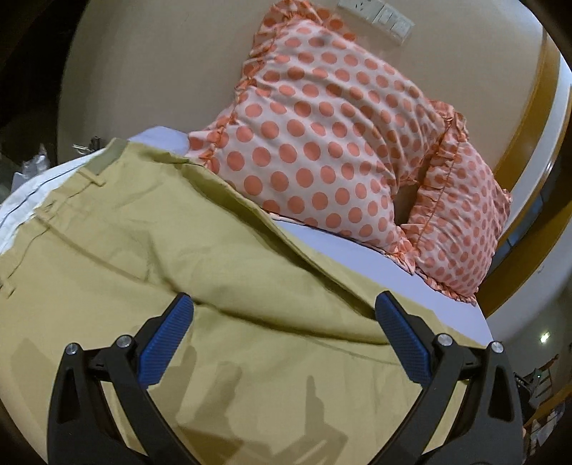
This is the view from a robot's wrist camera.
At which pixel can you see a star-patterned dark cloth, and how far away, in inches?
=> Not visible
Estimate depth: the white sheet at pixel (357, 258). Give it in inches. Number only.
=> 14.3
